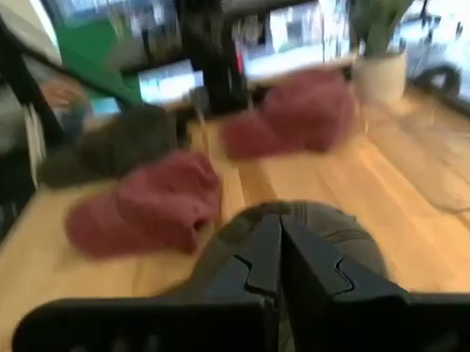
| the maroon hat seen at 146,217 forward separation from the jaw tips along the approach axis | 25 centimeters |
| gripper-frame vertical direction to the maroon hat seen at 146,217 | Down |
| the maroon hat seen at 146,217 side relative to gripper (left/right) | Left |
